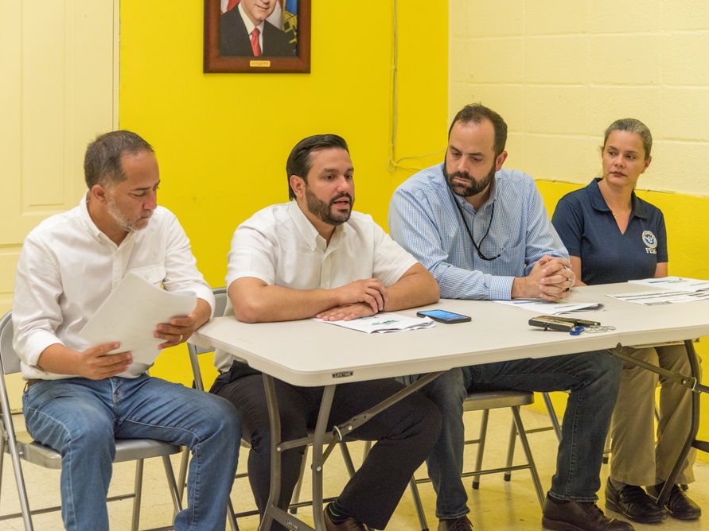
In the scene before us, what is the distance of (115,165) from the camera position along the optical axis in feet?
8.29

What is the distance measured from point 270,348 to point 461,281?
0.98 m

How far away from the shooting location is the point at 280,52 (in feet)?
15.2

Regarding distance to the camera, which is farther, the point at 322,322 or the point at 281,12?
the point at 281,12

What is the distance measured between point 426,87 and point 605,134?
1438 mm

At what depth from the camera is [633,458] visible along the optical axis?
3342 millimetres

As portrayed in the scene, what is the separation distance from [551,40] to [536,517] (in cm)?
219

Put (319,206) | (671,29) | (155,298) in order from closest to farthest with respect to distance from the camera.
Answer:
(155,298) → (319,206) → (671,29)

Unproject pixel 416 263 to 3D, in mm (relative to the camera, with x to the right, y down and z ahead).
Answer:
(191, -6, 3057)

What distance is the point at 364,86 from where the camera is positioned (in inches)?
193

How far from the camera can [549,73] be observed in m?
4.49

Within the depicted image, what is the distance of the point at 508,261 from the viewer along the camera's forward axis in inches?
134

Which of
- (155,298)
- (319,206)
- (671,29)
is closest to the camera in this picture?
(155,298)

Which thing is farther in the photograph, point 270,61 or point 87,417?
point 270,61

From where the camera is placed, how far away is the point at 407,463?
270 centimetres

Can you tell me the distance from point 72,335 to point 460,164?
1.38 m

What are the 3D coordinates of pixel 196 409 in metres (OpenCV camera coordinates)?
(-0.40, 0.37, 2.52)

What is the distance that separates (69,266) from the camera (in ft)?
8.43

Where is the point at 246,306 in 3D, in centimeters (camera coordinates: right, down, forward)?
(-29, 11, 267)

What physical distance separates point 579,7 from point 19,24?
2.39 meters

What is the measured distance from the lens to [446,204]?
3317mm

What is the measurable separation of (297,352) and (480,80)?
9.50 ft
